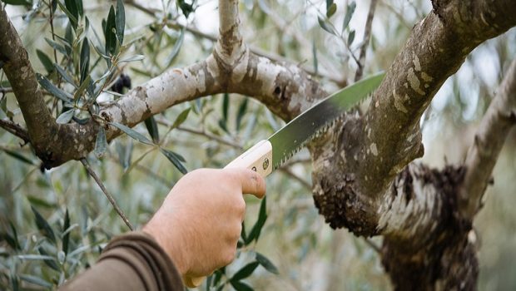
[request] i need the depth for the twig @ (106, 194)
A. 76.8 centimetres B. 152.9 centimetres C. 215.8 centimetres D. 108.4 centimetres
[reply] D
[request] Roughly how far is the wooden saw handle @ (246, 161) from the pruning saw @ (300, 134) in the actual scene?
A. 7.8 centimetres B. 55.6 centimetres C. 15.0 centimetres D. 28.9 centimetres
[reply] C
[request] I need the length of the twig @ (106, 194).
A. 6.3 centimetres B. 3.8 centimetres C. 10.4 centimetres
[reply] C
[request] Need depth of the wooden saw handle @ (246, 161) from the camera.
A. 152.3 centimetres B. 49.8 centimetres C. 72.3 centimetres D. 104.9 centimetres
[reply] D
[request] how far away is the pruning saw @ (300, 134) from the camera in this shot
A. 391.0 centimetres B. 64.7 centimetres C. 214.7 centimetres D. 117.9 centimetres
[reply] D
